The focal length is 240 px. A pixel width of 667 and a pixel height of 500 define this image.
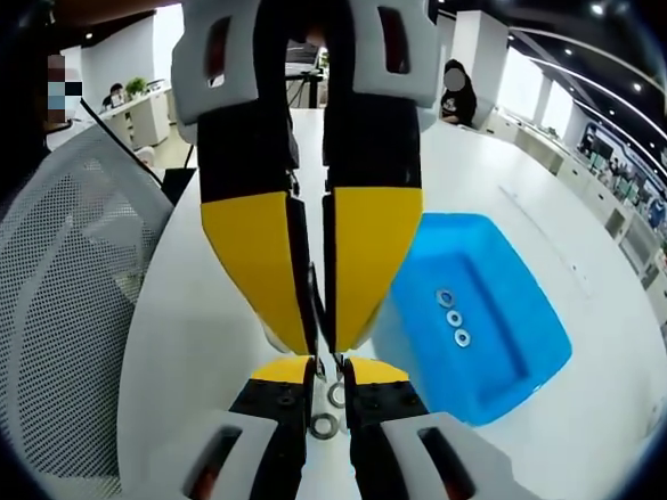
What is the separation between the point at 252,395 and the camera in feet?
0.224

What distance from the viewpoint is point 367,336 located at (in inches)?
2.69

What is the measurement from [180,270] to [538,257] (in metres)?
0.448

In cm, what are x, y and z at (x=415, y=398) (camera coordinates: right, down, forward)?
(2.8, 5.1, 6.8)

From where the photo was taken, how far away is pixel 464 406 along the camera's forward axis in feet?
0.317

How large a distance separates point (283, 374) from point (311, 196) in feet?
0.794

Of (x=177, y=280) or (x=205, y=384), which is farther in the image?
(x=177, y=280)

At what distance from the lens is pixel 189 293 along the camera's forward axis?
0.590ft

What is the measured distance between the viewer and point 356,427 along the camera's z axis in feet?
0.198

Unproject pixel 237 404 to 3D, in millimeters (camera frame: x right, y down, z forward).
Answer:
(-31, 51, 62)

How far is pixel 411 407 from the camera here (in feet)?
0.209

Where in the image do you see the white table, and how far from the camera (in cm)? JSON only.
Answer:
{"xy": [182, 335], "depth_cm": 15.2}

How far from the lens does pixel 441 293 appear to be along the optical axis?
0.200 metres

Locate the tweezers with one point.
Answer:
[319, 313]

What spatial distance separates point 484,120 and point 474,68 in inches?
82.75

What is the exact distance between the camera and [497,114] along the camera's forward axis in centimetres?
229.5

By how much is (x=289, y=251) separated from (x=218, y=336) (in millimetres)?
143

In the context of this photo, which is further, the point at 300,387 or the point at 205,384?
the point at 205,384

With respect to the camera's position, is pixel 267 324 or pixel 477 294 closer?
pixel 267 324

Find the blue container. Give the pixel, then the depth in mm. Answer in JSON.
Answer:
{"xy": [484, 313], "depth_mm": 187}
